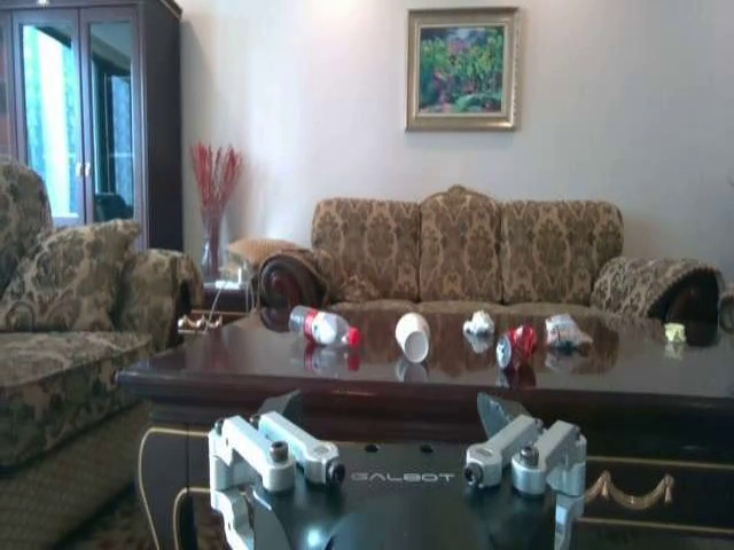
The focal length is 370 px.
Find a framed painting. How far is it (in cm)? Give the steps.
Pixel: (462, 70)
Edge pixels: (407, 68), (518, 68)
Size in the image = 518 - 407 = 111 px
Physical size ≈ 83.7 cm
Distance = focal length · physical size / size in the image = 370 · 83.7 / 111 = 279.0 cm
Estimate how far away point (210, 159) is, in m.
2.917
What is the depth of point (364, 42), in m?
2.927
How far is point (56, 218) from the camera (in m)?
2.746
